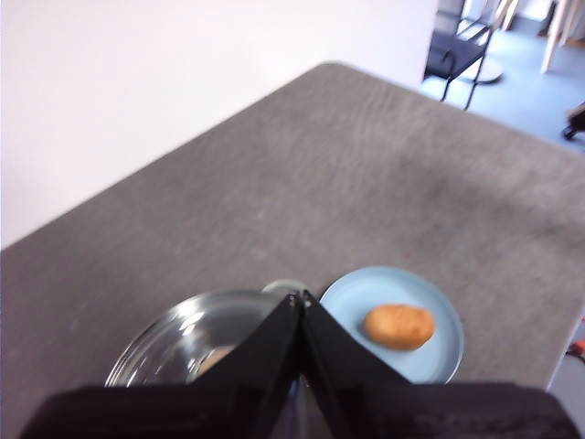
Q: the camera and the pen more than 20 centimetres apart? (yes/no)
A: not in this picture
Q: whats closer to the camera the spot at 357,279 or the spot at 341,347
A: the spot at 341,347
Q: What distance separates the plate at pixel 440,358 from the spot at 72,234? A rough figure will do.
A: 64 centimetres
